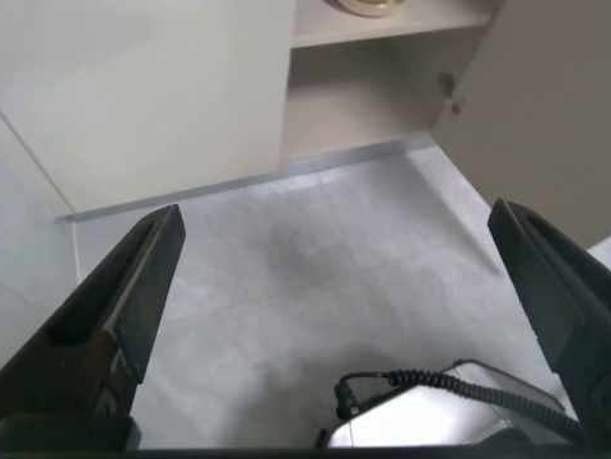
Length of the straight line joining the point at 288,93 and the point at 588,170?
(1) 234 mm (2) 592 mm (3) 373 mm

(2)

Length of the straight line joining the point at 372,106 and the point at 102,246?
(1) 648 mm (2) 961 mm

(1)

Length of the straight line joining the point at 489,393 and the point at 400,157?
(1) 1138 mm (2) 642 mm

(2)

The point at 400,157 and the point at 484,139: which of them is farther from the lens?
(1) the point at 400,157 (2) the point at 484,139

(1)

